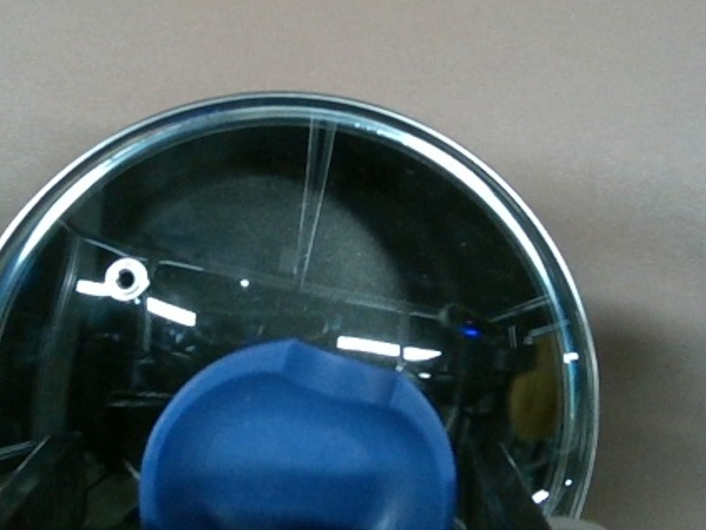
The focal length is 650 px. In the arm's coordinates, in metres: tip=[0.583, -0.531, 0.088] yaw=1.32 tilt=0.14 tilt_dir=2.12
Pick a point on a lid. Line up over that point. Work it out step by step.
Lid: at (240, 223)
Where the gripper would land: (277, 476)
Offset right in the image ≈ -0.008 m
Offset up in the image ≈ 0.065 m
Image right, in the arm's axes = (cos(yaw), sin(yaw)) = (cos(1.32), sin(1.32)) = (0.248, 0.969)
Image up, in the arm's axes = (-sin(yaw), cos(yaw)) = (-0.969, 0.248)
Move = offset right × image right + offset up × image up = -0.008 × (0.248, 0.969) + 0.065 × (-0.969, 0.248) = (-0.065, 0.008) m
New position = tip + move = (0.583, -0.531) + (-0.065, 0.008) = (0.518, -0.523) m
Distance to move = √((-0.065)² + 0.008²) = 0.065 m
Lined up already (within 0.02 m)? 0.065 ≥ 0.02, so no
